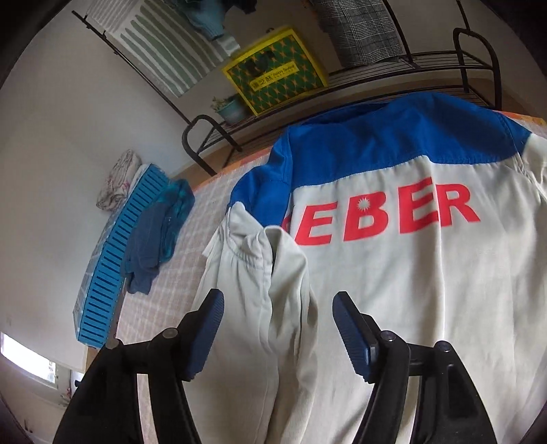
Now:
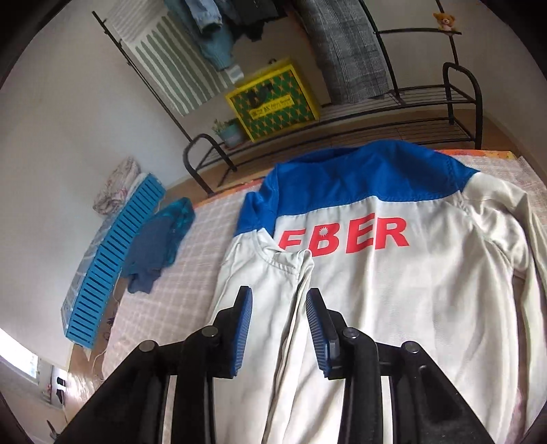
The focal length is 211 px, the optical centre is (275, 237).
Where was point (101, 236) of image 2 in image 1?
[106, 233]
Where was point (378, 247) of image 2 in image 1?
[444, 223]
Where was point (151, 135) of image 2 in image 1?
[149, 124]
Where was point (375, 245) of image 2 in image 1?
[440, 221]
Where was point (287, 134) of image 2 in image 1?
[294, 104]
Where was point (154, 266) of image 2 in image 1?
[150, 263]
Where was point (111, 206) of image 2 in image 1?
[115, 201]
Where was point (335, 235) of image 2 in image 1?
[381, 208]
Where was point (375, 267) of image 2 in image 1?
[445, 253]
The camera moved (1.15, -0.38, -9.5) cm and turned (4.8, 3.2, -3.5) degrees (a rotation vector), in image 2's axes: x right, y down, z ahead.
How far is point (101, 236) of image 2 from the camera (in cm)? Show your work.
Match in image 1: (106, 233)
Lens distortion: too large to triangulate
Depth ~ 154.8 cm
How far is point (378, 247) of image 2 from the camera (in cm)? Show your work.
Match in image 1: (444, 223)
Lens distortion: too large to triangulate
Depth ~ 25.4 cm
